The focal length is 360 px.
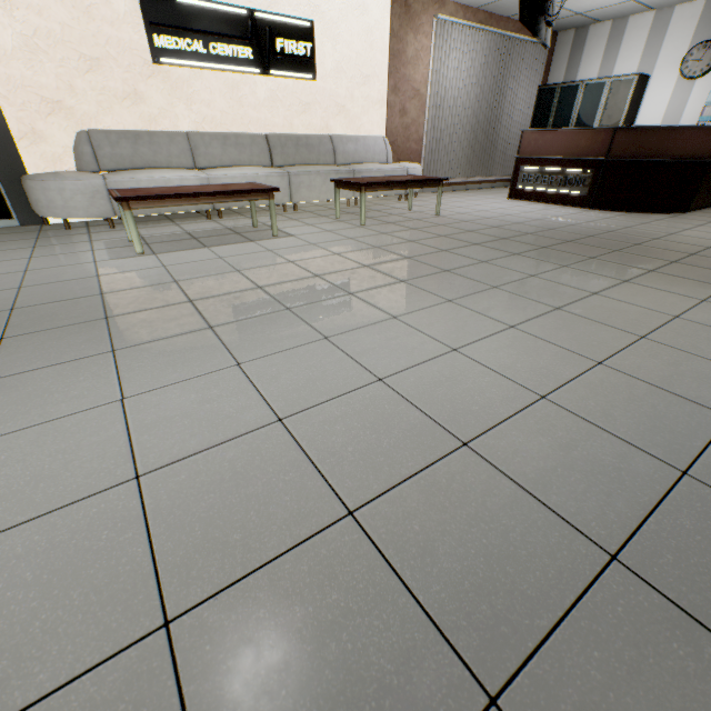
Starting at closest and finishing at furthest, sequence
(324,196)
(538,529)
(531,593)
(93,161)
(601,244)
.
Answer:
(531,593), (538,529), (601,244), (93,161), (324,196)

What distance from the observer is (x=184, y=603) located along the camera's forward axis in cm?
84

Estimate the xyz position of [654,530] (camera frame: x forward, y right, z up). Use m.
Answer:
(1.01, 0.85, -0.50)

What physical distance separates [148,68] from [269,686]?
21.6 feet

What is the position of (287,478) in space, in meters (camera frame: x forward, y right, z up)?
(1.16, -0.22, -0.40)

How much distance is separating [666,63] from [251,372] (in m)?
10.6

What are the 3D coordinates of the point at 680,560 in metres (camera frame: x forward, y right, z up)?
(0.93, 0.85, -0.54)

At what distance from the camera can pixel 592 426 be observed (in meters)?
1.38

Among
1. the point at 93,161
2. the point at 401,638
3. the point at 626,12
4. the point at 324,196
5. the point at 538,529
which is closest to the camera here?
the point at 401,638

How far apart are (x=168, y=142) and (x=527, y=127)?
8.64m

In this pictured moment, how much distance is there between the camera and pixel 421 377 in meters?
1.67

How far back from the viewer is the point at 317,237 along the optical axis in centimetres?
421

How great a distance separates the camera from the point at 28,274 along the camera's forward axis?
9.68ft

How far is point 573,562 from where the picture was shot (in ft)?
3.04

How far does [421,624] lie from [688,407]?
1467 millimetres

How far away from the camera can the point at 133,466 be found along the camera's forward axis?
1.20m

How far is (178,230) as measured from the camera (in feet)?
14.8

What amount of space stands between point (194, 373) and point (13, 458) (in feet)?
2.22

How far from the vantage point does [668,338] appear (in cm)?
202

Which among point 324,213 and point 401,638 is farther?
point 324,213

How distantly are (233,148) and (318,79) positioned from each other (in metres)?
1.98

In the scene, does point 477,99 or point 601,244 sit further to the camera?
point 477,99

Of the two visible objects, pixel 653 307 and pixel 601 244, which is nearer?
pixel 653 307
